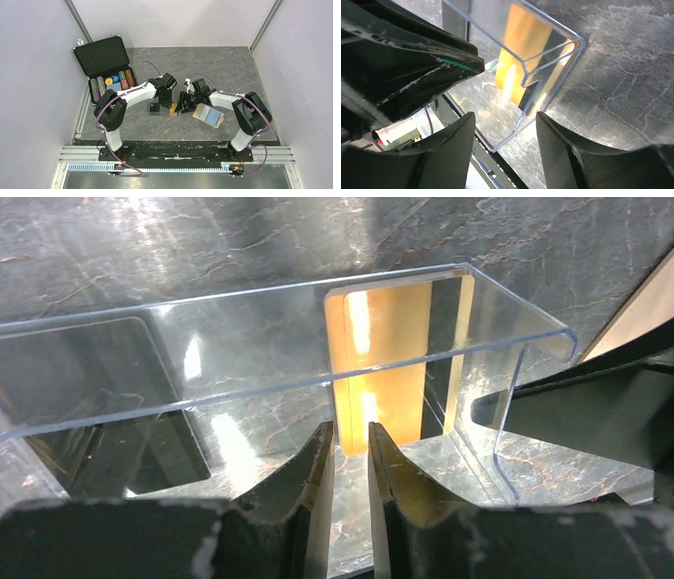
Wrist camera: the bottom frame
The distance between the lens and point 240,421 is 181 millimeters.
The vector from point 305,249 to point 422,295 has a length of 51 millimeters.
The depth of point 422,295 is 156 millimeters.
